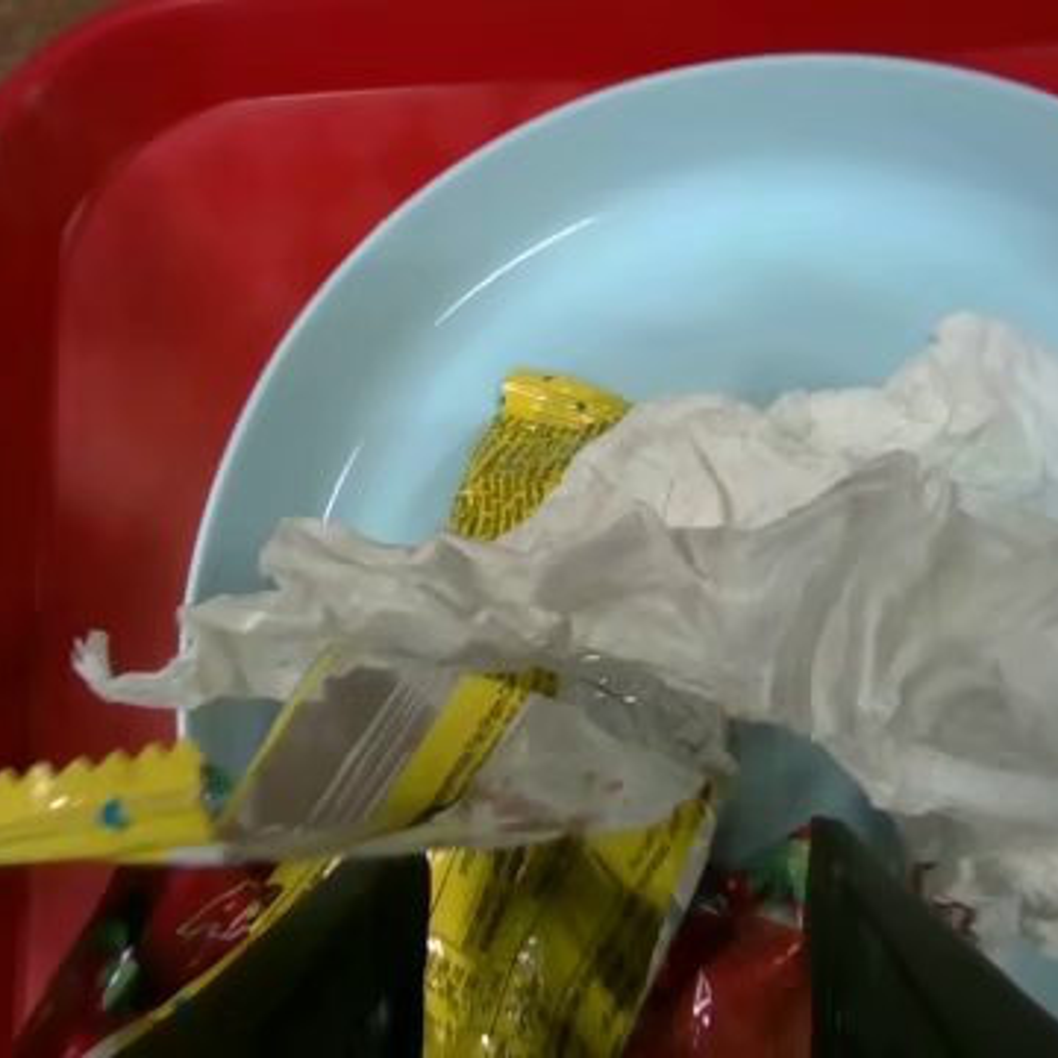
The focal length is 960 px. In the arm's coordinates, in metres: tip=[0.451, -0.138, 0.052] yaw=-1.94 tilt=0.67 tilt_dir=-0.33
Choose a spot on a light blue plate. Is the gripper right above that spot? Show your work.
Light blue plate: at (724, 233)
Spot straight below the gripper: (620, 851)
Gap right in the picture ~ 0.015 m
Gap up in the picture ~ 0.097 m
Picture right, in the arm's axes = (cos(yaw), sin(yaw)) = (cos(-1.94), sin(-1.94)) = (-0.361, -0.933)
Picture up, in the arm's axes = (-sin(yaw), cos(yaw)) = (0.933, -0.361)
Move = gap right * picture right + gap up * picture up = 0.015 * (-0.361, -0.933) + 0.097 * (0.933, -0.361) = (0.085, -0.049) m
New position = tip + move = (0.451, -0.138) + (0.085, -0.049) = (0.536, -0.187) m
Distance to move = sqrt(0.085**2 + (-0.049)**2) = 0.098 m
Lined up (within 0.02 m)? 0.098 >= 0.02, so no
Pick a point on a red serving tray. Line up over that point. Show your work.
Red serving tray: at (207, 136)
Spot straight below the gripper: (620, 851)
Gap right in the picture ~ -0.079 m
Gap up in the picture ~ 0.119 m
Picture right, in the arm's axes = (cos(yaw), sin(yaw)) = (cos(-1.94), sin(-1.94)) = (-0.361, -0.933)
Picture up, in the arm's axes = (-sin(yaw), cos(yaw)) = (0.933, -0.361)
Move = gap right * picture right + gap up * picture up = -0.079 * (-0.361, -0.933) + 0.119 * (0.933, -0.361) = (0.140, 0.031) m
New position = tip + move = (0.451, -0.138) + (0.140, 0.031) = (0.591, -0.107) m
Distance to move = sqrt(0.140**2 + 0.031**2) = 0.143 m
Lined up to begin with (within 0.02 m)? 0.143 >= 0.02, so no
